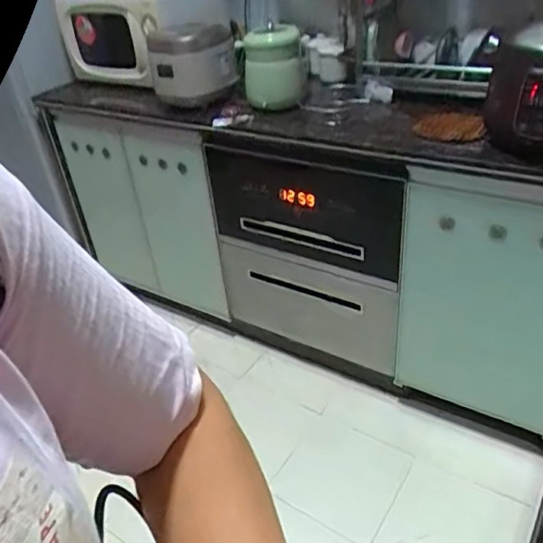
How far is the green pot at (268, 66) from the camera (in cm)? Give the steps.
Endpoints: (271, 21), (271, 110)
True size ~ 21.6 cm
Apparent size = 110 - 21 = 89 px
Focal length ~ 540 px
Depth = focal length * true size / apparent size = 540 * 21.6 / 89 = 131.1 cm
